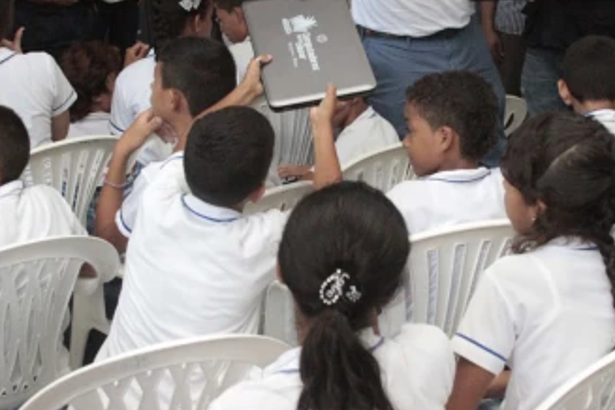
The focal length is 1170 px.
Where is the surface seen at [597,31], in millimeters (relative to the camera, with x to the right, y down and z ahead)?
(1062, -638, 4259)

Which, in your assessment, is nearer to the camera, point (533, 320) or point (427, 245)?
point (533, 320)

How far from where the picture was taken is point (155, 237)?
219 cm

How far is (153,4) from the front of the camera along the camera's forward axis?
3.85 meters

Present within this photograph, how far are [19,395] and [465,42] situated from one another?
168cm

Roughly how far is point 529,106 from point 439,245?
236cm

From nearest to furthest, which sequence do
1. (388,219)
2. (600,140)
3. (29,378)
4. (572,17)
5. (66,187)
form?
(388,219)
(600,140)
(29,378)
(66,187)
(572,17)

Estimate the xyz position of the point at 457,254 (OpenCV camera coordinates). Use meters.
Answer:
(0.30, 0.10, 2.34)

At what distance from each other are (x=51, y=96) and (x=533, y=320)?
6.83ft

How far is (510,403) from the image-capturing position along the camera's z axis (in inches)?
78.0

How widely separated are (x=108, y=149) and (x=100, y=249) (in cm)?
94

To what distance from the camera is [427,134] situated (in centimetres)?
256

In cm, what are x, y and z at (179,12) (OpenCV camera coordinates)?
(-41, -62, 375)

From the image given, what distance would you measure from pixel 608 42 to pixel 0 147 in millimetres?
1532

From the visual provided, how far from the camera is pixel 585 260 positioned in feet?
6.30

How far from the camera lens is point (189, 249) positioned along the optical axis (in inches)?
84.7

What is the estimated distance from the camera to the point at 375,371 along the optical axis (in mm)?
1531

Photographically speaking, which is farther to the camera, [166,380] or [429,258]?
[429,258]

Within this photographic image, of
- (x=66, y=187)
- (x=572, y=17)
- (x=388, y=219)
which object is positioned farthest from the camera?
(x=572, y=17)

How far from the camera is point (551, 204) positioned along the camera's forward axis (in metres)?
1.92

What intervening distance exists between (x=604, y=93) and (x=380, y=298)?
5.09 ft

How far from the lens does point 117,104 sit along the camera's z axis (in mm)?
3562
